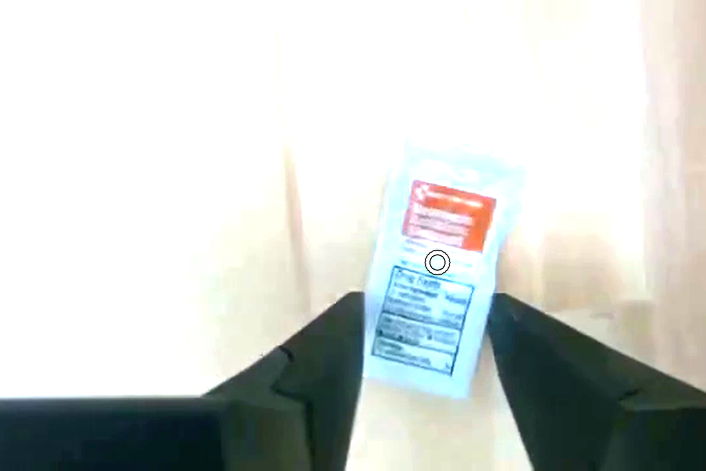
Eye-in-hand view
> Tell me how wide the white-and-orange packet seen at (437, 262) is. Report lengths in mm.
30 mm
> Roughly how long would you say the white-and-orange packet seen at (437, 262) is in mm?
61 mm
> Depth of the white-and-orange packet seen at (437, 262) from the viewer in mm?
104 mm
